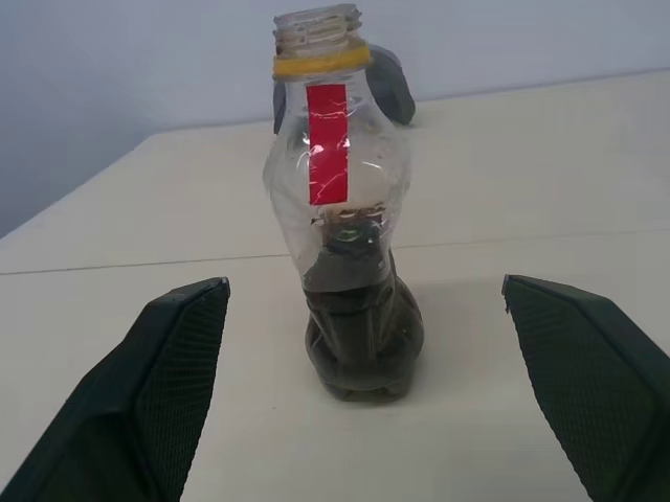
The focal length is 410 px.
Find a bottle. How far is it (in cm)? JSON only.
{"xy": [336, 173], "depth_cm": 12.5}
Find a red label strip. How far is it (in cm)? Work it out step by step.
Location: (327, 99)
Endpoints: (326, 85), (329, 203)
Size in pixels = √((329 - 326)² + (203 - 85)²) = 118 px
Actual size ≈ 3.5 cm
Distance = focal length × actual size / size in pixels = 410 × 3.5 / 118 = 12.2 cm
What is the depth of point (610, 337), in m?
0.065
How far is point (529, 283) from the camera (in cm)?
9.0
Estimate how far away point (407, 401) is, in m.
0.174
